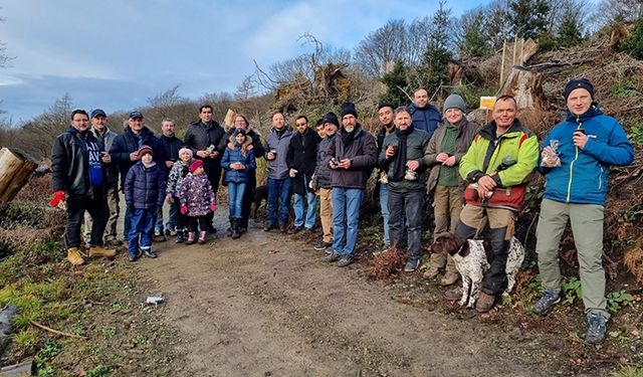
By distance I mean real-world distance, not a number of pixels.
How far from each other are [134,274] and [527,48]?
33.9 ft

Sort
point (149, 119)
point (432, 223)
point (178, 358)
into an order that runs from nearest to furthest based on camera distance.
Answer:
point (178, 358)
point (432, 223)
point (149, 119)

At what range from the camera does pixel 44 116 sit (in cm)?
2511

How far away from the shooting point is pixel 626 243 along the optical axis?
4.24 metres

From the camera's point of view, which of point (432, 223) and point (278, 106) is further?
point (278, 106)

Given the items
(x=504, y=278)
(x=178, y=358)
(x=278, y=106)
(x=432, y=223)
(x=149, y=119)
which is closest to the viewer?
(x=178, y=358)

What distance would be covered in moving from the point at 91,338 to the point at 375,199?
15.9 feet

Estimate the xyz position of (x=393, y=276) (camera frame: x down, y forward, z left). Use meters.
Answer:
(1.11, 5.14, -0.90)

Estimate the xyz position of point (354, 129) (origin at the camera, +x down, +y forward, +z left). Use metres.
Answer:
(-0.82, 5.68, -0.45)

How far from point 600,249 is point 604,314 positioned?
0.56 meters

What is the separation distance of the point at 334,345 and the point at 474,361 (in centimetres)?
119

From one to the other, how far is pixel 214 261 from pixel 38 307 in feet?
7.13

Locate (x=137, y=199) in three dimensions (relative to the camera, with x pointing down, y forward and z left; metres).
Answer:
(0.17, 6.15, 2.76)

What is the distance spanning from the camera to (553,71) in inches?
368

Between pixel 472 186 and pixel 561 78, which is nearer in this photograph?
pixel 472 186

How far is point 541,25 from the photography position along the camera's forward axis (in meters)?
15.3

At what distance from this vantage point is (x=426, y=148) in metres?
5.14

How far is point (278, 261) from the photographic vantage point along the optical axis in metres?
6.02

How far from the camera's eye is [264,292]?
16.2ft

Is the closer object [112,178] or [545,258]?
[545,258]

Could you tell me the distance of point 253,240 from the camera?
7.14 m

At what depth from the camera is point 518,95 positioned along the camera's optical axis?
6914 mm

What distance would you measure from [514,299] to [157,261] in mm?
4826
